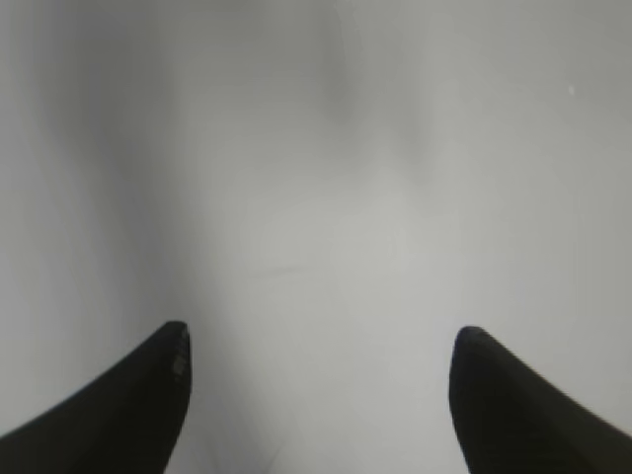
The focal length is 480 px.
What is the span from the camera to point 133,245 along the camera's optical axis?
0.27 metres

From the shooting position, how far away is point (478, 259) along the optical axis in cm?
24.1

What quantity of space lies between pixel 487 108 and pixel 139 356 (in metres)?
0.19

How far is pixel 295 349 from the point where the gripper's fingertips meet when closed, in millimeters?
155

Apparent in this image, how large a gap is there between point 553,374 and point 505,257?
67 millimetres

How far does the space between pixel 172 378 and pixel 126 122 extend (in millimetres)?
187

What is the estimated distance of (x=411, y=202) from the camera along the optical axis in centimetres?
24.0

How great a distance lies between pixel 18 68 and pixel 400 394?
0.879 feet

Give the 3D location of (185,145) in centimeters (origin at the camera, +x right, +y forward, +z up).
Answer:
(-7.0, 25.3, 4.0)

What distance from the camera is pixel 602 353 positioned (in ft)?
0.79

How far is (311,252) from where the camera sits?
25.5cm

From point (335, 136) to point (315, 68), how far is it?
33 mm

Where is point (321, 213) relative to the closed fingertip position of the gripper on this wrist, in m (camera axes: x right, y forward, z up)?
(-0.001, 0.129, 0.037)

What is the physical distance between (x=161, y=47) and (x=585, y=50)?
0.20 metres

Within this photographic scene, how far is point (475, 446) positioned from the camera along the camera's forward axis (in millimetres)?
104

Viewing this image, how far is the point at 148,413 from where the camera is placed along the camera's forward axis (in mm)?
92

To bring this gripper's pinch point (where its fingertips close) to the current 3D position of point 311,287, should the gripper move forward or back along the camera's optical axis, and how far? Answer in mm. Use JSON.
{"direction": "forward", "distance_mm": 139}

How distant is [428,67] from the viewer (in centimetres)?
22.5

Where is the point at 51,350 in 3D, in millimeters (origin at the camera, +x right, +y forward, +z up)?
(-162, 296, -77)

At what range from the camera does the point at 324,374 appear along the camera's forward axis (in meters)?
0.27

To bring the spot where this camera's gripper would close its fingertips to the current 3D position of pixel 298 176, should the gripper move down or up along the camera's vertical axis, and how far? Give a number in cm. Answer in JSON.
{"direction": "up", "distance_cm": 5.6}

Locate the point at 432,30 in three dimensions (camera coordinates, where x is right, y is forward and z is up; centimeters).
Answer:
(5.1, 22.1, 8.7)
